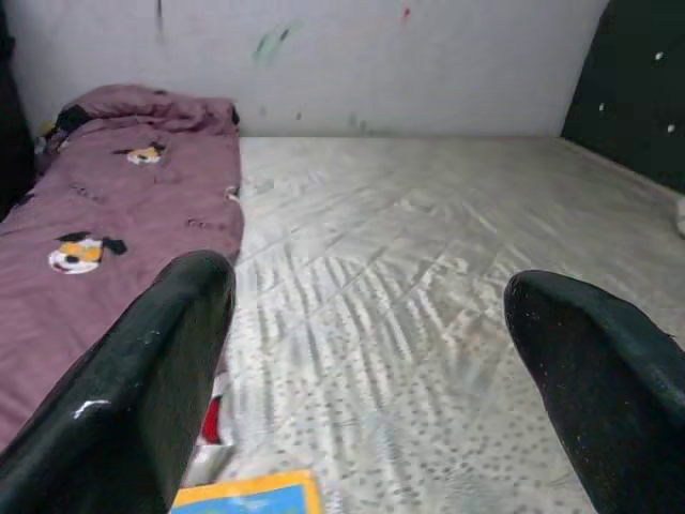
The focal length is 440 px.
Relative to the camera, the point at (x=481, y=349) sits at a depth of 637 mm.
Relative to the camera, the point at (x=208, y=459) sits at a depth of 437 mm.
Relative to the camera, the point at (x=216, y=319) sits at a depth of 91 mm.
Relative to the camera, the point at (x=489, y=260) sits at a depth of 854 mm.
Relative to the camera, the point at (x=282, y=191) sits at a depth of 1050 mm.
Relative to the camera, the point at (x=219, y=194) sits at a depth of 940 mm.
